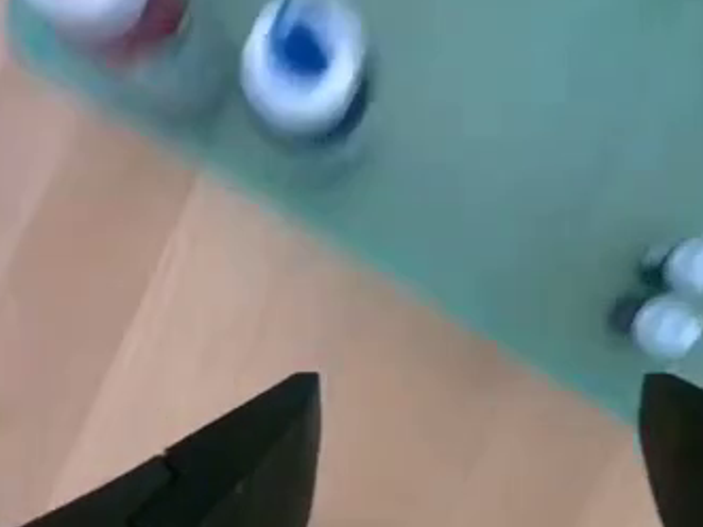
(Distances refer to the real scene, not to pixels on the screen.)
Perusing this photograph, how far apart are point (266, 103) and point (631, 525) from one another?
218mm

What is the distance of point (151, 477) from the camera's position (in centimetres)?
7.1

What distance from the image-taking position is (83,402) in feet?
0.856

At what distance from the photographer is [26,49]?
262mm

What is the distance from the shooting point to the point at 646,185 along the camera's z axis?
0.871ft

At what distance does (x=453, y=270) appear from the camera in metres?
0.264

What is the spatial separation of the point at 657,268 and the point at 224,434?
0.739 feet

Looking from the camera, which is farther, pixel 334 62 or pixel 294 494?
pixel 334 62

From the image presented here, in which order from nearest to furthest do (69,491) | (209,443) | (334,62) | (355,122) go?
(209,443) → (334,62) → (355,122) → (69,491)

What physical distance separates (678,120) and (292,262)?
0.162 metres

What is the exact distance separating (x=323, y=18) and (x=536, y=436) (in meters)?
0.179

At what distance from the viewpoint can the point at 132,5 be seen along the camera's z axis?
170 mm

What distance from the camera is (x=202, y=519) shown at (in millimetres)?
62

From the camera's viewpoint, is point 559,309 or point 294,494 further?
point 559,309

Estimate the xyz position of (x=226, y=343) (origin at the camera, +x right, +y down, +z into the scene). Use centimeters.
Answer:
(-4.7, 3.0, 26.2)

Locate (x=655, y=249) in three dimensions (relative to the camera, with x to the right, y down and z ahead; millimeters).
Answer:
(121, -5, 265)

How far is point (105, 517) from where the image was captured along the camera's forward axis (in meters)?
0.062

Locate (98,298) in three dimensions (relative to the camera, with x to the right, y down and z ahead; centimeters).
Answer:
(-9.3, 1.3, 26.2)

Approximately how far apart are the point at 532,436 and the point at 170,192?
0.548 feet

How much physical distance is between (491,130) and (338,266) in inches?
3.10

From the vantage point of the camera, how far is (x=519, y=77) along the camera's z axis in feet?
0.869

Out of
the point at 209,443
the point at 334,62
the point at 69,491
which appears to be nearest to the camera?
the point at 209,443

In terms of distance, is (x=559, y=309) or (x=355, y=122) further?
(x=559, y=309)
